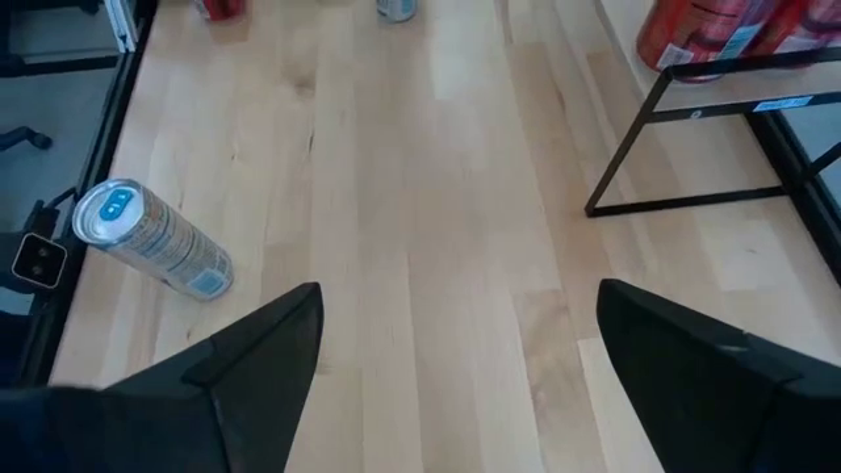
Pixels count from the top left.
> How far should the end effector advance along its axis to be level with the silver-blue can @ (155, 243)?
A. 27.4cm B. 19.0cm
B.
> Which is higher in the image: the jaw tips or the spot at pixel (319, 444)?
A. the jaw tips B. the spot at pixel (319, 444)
A.
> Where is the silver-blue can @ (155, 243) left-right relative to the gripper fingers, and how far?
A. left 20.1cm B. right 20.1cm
A.
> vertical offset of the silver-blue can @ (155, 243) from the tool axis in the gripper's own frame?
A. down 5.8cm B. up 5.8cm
A.
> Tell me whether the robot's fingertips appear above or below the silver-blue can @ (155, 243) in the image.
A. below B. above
A.
